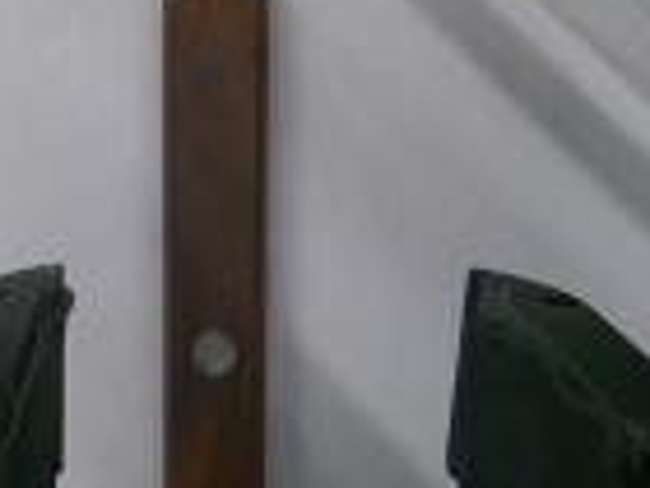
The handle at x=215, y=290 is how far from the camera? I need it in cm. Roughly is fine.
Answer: It's 14 cm away.
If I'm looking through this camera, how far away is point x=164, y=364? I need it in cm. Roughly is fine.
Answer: Somewhere near 15 cm.
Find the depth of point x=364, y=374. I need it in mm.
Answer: Approximately 150 mm.
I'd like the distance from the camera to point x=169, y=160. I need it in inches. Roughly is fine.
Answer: Around 6 in.
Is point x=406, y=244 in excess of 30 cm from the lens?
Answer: No
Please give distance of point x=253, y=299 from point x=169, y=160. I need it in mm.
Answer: Straight line: 25 mm.
